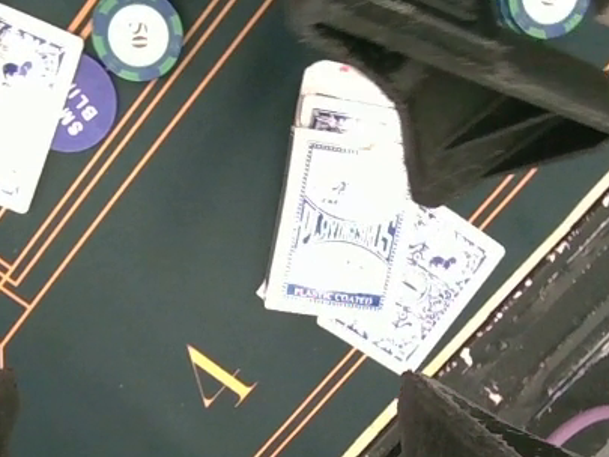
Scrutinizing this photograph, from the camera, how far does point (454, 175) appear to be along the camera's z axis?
0.735ft

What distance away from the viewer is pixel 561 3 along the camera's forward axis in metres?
0.321

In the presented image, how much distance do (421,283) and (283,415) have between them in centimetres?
10.5

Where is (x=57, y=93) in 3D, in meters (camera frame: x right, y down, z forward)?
(-0.115, -0.063, 0.296)

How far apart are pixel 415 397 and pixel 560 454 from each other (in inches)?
1.53

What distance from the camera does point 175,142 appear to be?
0.315 meters

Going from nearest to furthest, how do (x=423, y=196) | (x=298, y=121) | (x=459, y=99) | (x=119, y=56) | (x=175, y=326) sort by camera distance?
1. (x=459, y=99)
2. (x=423, y=196)
3. (x=119, y=56)
4. (x=298, y=121)
5. (x=175, y=326)

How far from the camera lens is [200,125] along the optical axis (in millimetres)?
316

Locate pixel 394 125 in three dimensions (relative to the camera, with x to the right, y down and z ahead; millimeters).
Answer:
(42, -48, 316)

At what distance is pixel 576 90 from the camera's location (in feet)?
0.568

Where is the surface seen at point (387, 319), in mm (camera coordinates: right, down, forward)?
(44, 49, 352)

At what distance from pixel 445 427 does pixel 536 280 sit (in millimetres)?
267

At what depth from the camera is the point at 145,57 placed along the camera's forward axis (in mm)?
292

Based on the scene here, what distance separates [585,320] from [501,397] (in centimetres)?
6.3

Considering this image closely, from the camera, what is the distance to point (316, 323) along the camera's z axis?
34.7 cm

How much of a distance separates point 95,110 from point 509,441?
25.6 cm

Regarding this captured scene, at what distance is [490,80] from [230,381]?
236 mm

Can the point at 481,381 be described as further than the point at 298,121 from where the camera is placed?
Yes

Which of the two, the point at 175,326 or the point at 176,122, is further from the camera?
the point at 175,326

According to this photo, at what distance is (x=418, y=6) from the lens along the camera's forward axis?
146mm

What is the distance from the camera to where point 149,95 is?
0.308m

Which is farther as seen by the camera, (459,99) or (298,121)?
(298,121)

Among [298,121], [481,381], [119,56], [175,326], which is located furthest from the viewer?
[481,381]
